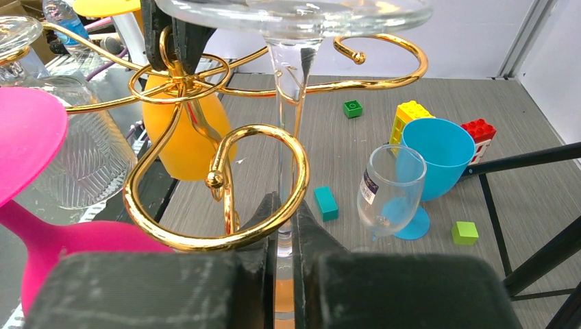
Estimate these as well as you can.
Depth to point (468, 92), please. 68.1 centimetres
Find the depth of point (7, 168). 8.5 centimetres
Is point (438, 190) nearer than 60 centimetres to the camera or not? yes
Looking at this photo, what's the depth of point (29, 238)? 12.0 centimetres
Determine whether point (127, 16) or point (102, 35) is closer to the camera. point (127, 16)
